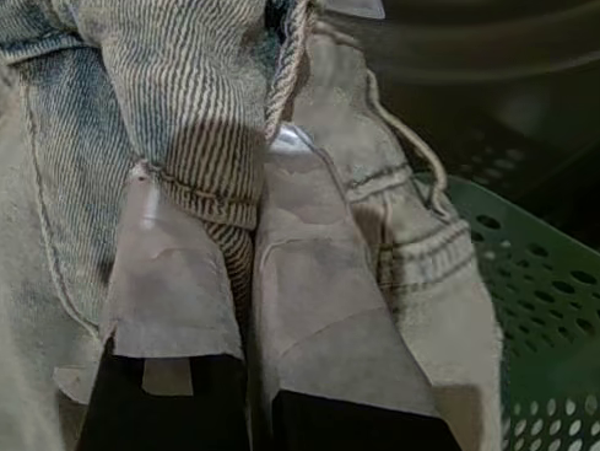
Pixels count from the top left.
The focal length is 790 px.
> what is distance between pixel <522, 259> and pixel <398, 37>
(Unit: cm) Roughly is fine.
20 cm
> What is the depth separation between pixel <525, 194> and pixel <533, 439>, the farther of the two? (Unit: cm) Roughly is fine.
12 cm
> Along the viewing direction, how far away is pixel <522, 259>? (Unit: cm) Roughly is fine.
65 cm
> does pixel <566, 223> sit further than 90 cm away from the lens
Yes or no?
no
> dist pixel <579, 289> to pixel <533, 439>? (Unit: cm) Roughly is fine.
18 cm
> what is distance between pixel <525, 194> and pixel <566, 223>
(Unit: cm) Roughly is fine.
4 cm
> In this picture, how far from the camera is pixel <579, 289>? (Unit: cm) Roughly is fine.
65 cm
